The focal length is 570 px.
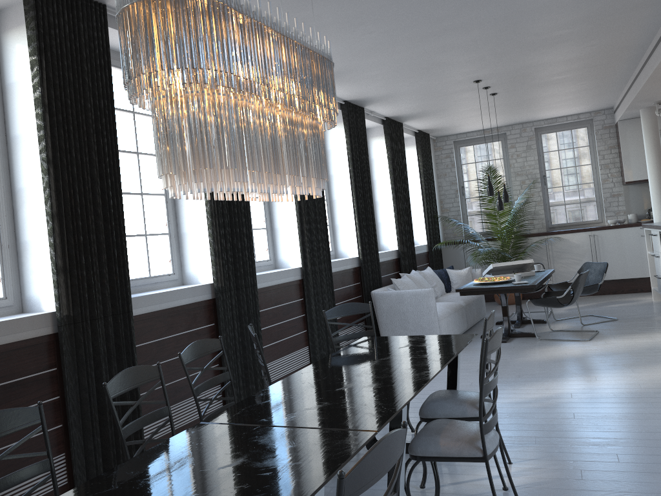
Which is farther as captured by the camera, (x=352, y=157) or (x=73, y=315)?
(x=352, y=157)

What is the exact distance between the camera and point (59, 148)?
3.63 meters

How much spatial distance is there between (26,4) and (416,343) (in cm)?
333

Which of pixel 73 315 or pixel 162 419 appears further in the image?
pixel 162 419

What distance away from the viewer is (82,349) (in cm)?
359

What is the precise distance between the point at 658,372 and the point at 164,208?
15.0ft

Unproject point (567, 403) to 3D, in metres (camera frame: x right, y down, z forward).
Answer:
(1.85, 1.40, 4.48)

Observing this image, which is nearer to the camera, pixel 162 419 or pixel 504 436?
pixel 504 436

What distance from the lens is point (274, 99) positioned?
242cm

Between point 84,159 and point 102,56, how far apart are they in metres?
0.78

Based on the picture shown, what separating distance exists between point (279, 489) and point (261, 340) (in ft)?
11.8

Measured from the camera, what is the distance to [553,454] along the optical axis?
3.53 meters

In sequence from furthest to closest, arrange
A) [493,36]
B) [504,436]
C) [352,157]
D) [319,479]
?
1. [352,157]
2. [493,36]
3. [504,436]
4. [319,479]

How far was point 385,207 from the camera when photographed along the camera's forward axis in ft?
30.0

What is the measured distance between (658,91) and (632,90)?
0.41m

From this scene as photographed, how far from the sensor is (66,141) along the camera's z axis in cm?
366

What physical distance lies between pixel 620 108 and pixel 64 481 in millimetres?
9438

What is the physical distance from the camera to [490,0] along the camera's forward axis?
15.6 ft

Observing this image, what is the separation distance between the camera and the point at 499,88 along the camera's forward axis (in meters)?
7.90

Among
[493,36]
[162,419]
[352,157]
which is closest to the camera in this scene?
[162,419]

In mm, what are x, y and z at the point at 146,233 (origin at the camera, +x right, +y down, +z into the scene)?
(-1534, 70, 4762)

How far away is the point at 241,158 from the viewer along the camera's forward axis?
2.12 m

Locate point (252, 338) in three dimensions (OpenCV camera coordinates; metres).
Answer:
(-0.51, 0.74, 3.75)
